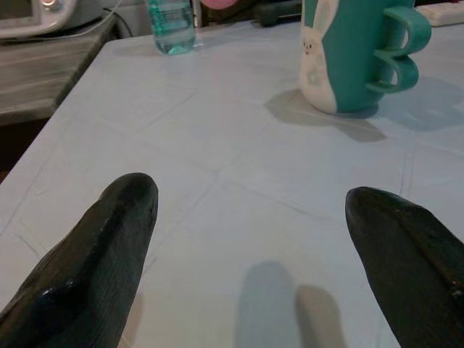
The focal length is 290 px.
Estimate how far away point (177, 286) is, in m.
0.14
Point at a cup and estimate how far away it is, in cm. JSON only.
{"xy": [355, 48], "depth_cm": 20.6}
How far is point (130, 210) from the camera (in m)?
0.08
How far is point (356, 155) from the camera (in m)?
0.21
